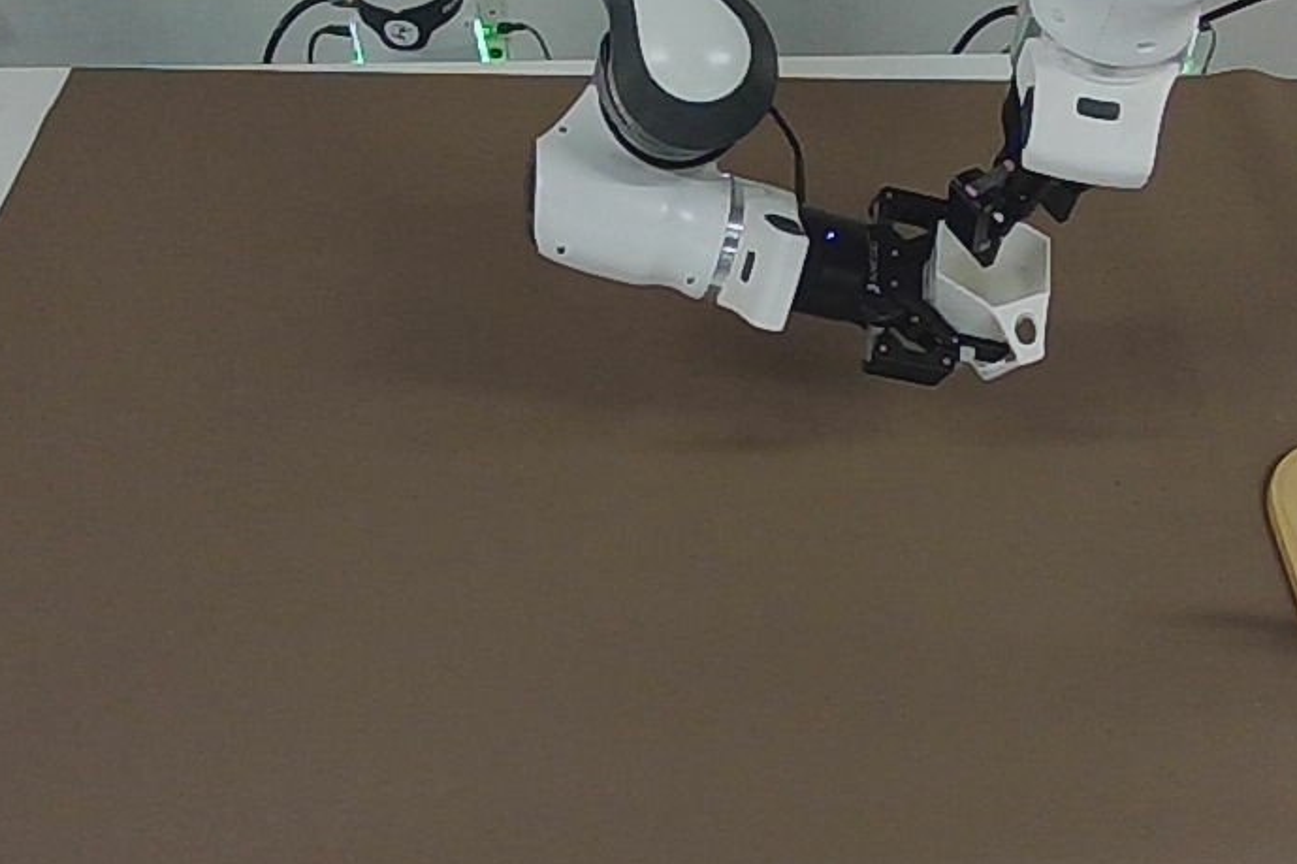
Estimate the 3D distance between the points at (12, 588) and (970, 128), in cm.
94.7
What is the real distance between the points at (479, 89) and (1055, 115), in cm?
79.4
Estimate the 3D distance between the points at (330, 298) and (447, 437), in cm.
19.3
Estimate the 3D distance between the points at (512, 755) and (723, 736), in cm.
15.2
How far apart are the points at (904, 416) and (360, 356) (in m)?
0.483
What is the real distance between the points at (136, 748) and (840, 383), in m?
0.604
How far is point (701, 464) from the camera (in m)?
0.973
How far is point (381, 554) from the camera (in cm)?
92.1
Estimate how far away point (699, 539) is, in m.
0.936
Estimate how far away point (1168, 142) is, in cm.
58.0
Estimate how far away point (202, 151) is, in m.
1.170
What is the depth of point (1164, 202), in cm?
114.3
